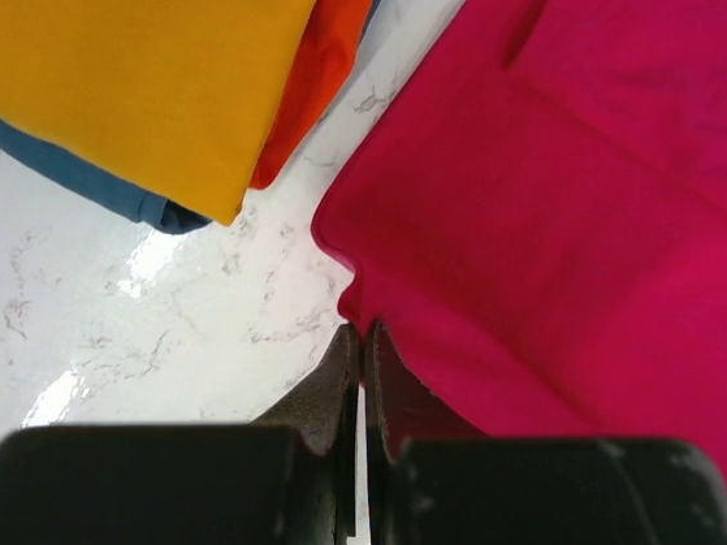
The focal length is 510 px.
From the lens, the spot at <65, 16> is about 14.2cm away.
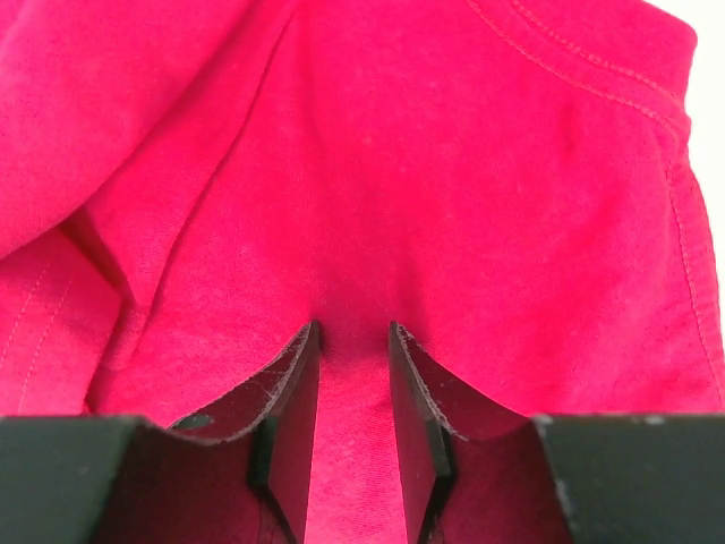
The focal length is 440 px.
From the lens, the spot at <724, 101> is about 13.7cm away.
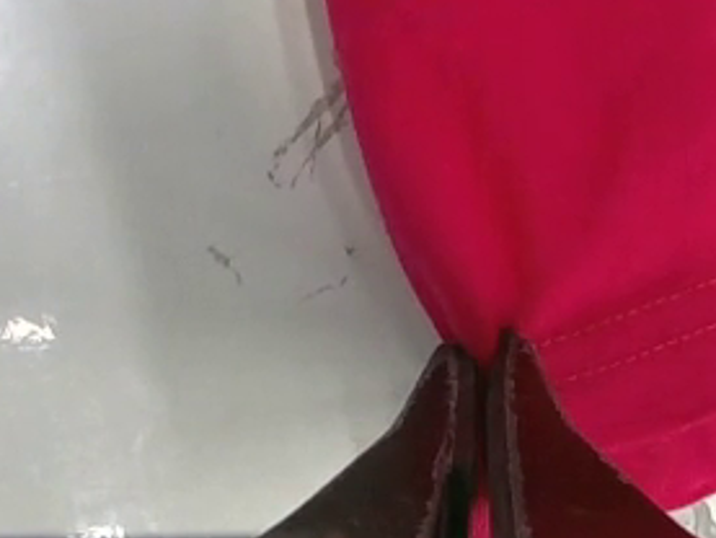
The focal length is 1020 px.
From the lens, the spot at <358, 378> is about 14.9cm away.
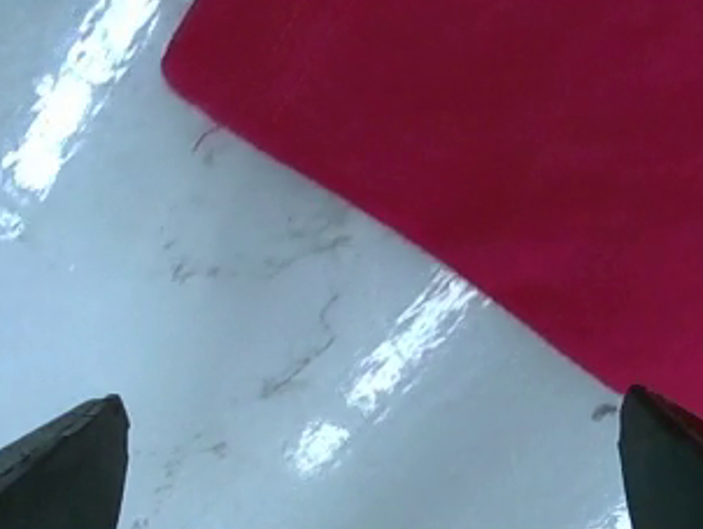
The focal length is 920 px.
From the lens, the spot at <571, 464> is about 19.8cm away.
